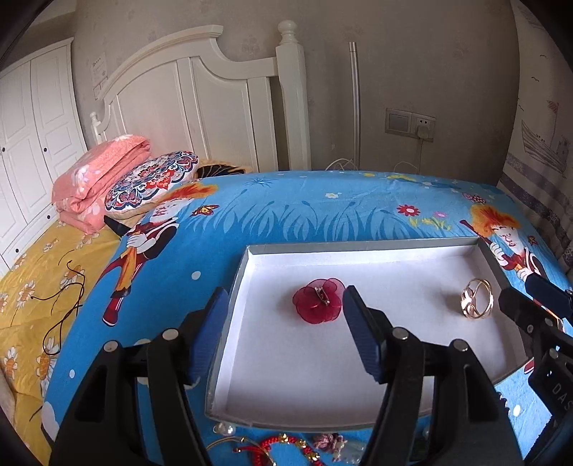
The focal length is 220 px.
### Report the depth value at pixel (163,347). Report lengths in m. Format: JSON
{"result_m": 0.064}

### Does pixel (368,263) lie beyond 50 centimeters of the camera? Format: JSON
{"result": false}

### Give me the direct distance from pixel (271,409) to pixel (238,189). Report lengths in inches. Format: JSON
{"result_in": 13.5}

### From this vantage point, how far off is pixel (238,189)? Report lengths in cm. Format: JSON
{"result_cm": 38.7}

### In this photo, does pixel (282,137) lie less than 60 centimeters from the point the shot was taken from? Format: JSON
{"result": false}

